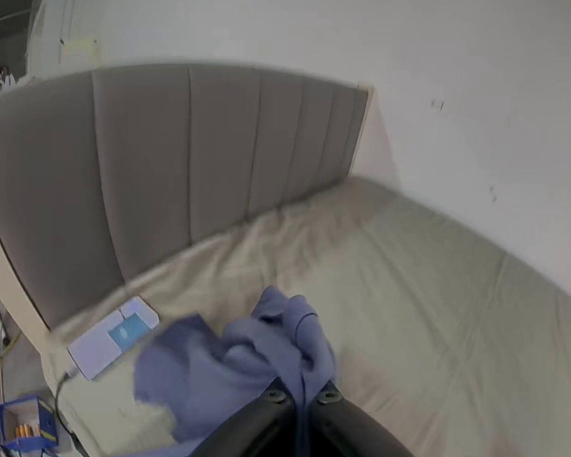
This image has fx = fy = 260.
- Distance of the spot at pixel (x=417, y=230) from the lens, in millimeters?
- approx. 756 mm
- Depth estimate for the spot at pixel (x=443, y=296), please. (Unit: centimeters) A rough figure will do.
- approx. 51 cm
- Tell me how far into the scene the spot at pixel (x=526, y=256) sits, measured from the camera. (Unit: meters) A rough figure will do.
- approx. 0.76 m
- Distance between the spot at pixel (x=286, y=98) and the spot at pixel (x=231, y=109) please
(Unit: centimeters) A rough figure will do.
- approx. 16 cm
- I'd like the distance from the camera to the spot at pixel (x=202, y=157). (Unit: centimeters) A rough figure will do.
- approx. 45 cm
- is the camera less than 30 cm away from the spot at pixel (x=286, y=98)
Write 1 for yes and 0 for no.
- 0
